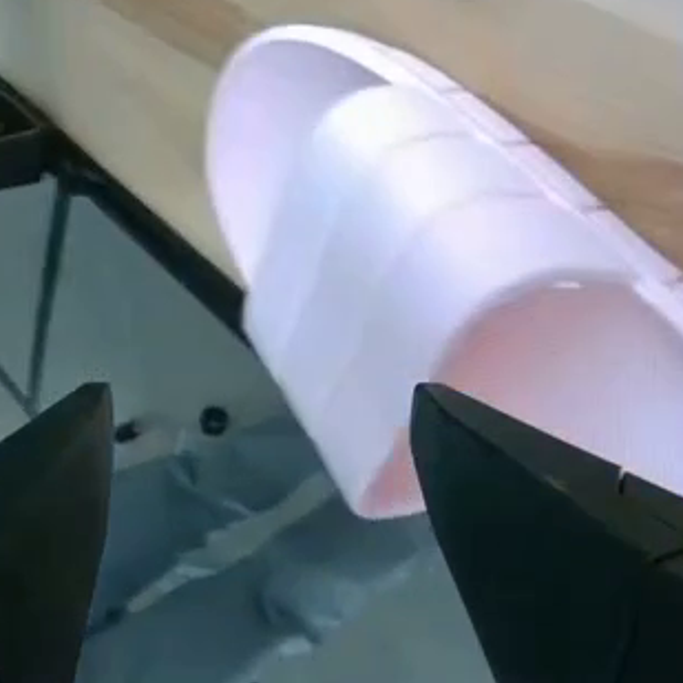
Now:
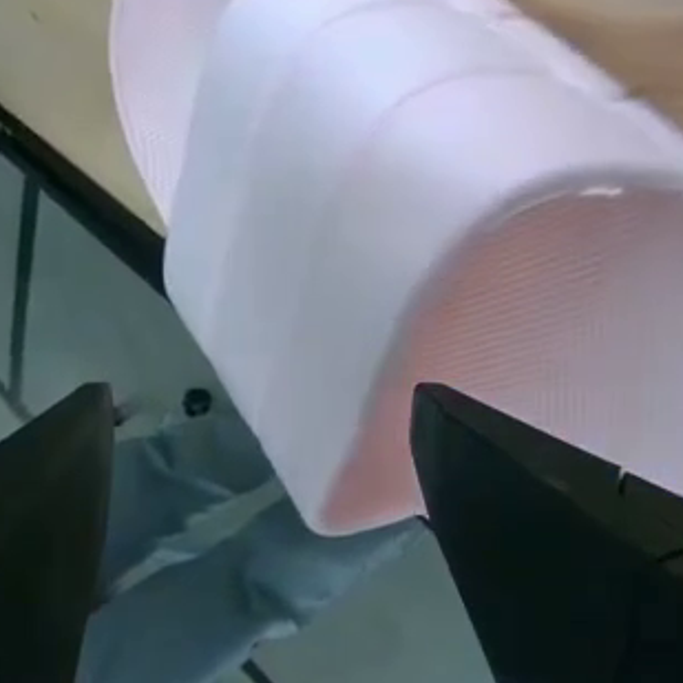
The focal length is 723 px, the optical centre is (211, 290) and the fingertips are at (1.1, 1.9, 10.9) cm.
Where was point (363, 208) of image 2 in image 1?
[406, 287]
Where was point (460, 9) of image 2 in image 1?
[484, 142]
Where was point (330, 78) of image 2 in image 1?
[388, 193]
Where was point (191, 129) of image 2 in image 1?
[276, 215]
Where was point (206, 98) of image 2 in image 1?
[291, 195]
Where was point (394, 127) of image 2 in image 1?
[430, 232]
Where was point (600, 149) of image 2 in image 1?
[567, 256]
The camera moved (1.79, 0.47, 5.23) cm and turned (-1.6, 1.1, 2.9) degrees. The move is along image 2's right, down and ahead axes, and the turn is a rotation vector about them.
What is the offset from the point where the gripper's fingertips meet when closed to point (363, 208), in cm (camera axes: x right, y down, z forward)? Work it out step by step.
In image 1: (406, 287)
Lens distortion: small
Without the rotation = (406, 287) rotated by (1.6, -1.1, -2.9) degrees = (390, 257)
Parallax in y = 257 - 208 = 49 px
Pixels from centre = 257 - 290 = -33 px
Depth = (focal length · move down - pixels from centre · move ahead) / parallax = (723 · 0.47 - (-33) · 5.23) / 49 = (339.81 - (-172.59)) / 49 = 512.4 / 49 = 10.5 cm
Right of the camera = (x - centre x) · depth / focal length = (363 - 211) · 10.5 / 723 = 2.2 cm
Down from the camera = (y - centre y) · depth / focal length = (208 - 290) · 10.5 / 723 = -1.2 cm
From the fingertips = (right, down, depth) - fingertips = (2.2, -1.2, 10.5) - (1.1, 1.9, 10.9) = (1.1, -3.1, -0.4) cm
Between the fingers? no
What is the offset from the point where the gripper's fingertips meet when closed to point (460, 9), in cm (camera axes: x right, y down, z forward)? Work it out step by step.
In image 1: (484, 142)
Lens distortion: small
Without the rotation = (484, 142) rotated by (1.6, -1.1, -2.9) degrees = (462, 109)
Parallax in y = 109 - 9 = 100 px
Pixels from centre = 109 - 290 = -181 px
Depth = (focal length · move down - pixels from centre · move ahead) / parallax = (723 · 0.47 - (-181) · 5.23) / 100 = (339.81 - (-946.63)) / 100 = 1286.44 / 100 = 12.9 cm
Right of the camera = (x - centre x) · depth / focal length = (460 - 211) · 12.9 / 723 = 4.4 cm
Down from the camera = (y - centre y) · depth / focal length = (9 - 290) · 12.9 / 723 = -5.0 cm
From the fingertips = (right, down, depth) - fingertips = (4.4, -5.0, 12.9) - (1.1, 1.9, 10.9) = (3.3, -6.9, 2.0) cm
Between the fingers? no
